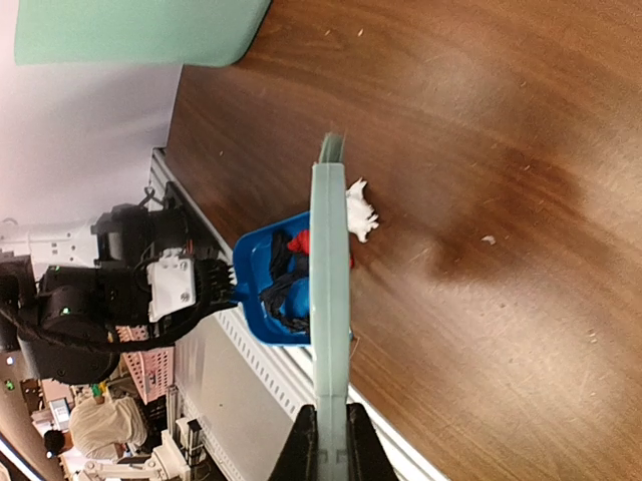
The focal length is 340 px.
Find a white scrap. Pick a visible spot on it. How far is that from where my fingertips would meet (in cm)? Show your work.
Where the fingertips would meet: pixel (331, 420), depth ≈ 9.2 cm
White scrap: pixel (362, 215), depth ≈ 27.2 cm
Forward = object depth - fingertip depth = 27.2 - 9.2 = 18.0 cm
Right of the fingertips ≈ 2.8 cm
Down from the fingertips ≈ -7.3 cm
Total distance = √(forward² + right² + down²) = √(18.0² + 2.8² + (-7.3)²) = 19.6 cm
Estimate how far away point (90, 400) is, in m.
2.088
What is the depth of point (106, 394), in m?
2.299
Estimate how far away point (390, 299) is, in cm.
26.8
